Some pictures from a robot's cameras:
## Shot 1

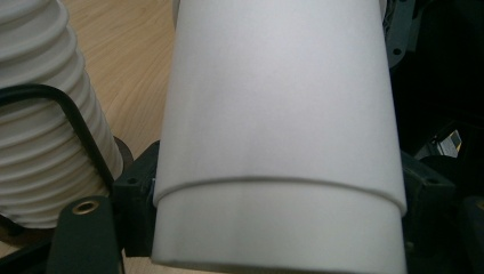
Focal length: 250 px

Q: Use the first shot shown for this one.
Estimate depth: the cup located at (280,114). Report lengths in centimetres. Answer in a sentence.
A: Along the camera's viewing axis, the cup located at (280,114) is 5.4 cm out.
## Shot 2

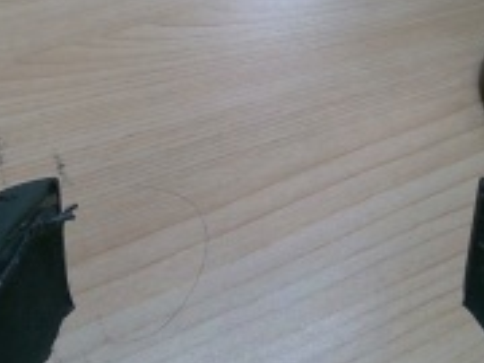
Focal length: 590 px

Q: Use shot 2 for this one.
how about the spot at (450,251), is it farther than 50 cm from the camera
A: no
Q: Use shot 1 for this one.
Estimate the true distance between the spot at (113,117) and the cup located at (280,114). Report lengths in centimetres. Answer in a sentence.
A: The real-world distance between the spot at (113,117) and the cup located at (280,114) is approximately 26.0 cm.
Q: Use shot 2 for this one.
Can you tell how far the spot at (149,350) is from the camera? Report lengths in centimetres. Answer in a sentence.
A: Seen from the camera, the spot at (149,350) lies at a depth of 18.0 cm.
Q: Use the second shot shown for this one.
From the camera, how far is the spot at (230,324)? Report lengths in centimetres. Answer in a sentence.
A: The estimated depth of the spot at (230,324) from the camera is 18.8 cm.
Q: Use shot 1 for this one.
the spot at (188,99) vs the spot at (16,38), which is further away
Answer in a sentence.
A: Between the spot at (188,99) and the spot at (16,38), the more distant from the lens is the spot at (16,38).
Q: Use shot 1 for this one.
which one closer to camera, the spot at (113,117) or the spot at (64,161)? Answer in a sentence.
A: Comparing how far the spot at (113,117) and the spot at (64,161) are from the camera, the nearer is the spot at (64,161).
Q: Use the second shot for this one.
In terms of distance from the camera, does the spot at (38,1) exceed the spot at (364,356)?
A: yes
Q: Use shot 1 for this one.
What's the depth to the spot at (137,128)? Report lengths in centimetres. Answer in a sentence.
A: Looking through the camera, the spot at (137,128) is about 26.4 cm away.
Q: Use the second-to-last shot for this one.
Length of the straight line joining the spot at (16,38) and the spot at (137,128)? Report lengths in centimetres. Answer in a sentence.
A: Going straight from the spot at (16,38) to the spot at (137,128) covers 16.9 cm.
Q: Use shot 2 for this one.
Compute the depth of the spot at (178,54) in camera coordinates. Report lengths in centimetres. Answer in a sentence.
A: From the lens, the spot at (178,54) is about 25.9 cm away.
